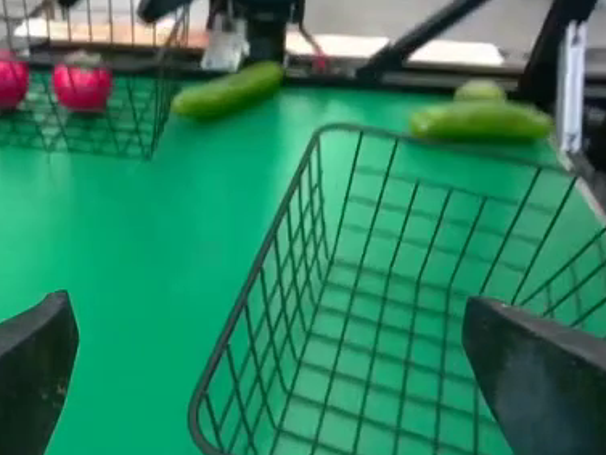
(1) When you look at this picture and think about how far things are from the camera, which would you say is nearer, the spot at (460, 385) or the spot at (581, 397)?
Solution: The spot at (581, 397)
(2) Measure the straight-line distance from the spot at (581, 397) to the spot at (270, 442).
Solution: 29.5 cm
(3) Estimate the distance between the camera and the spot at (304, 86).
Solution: 71.4 cm
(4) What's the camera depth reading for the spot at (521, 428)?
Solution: 9.6 cm
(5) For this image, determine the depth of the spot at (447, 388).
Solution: 39.5 cm
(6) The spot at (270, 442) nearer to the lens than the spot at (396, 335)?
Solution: Yes
